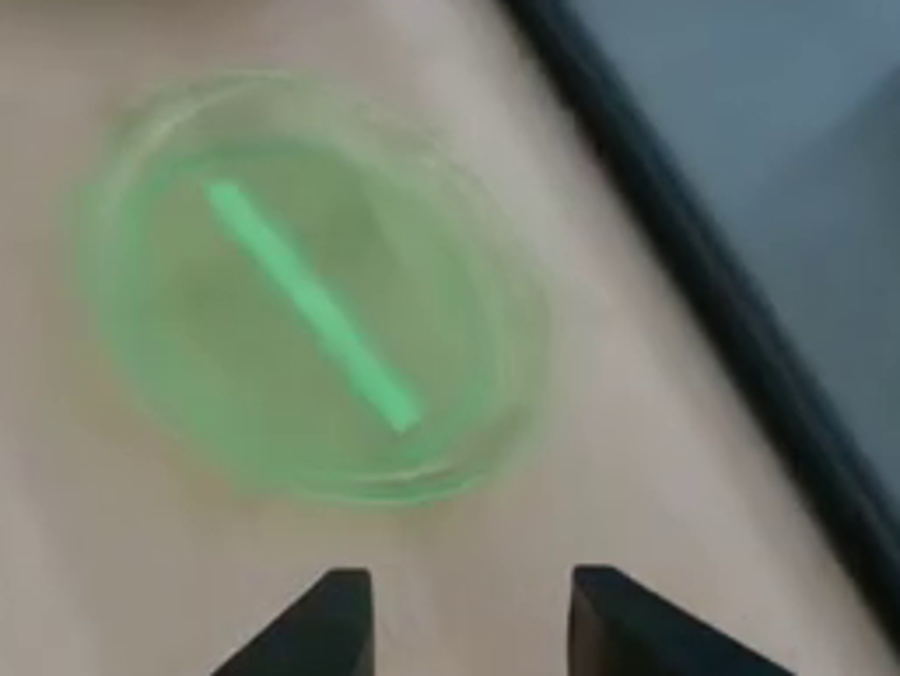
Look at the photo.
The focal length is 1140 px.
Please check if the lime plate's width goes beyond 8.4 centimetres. Yes
